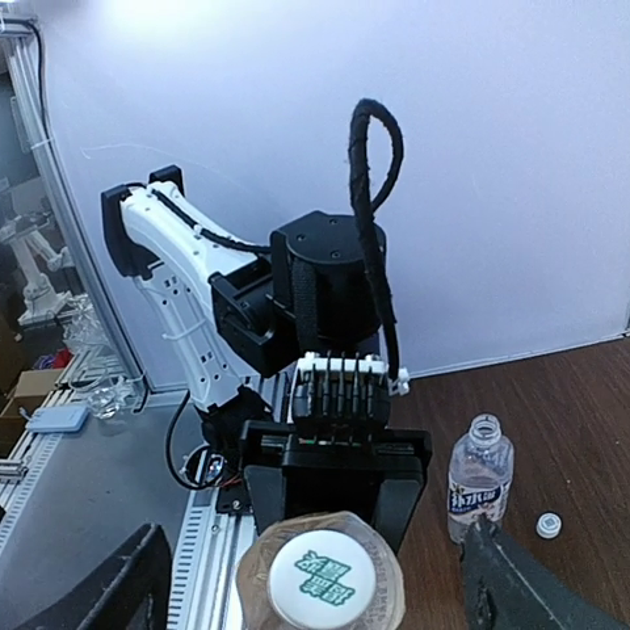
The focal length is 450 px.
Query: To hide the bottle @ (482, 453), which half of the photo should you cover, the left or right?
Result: right
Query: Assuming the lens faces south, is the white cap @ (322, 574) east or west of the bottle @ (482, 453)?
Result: east
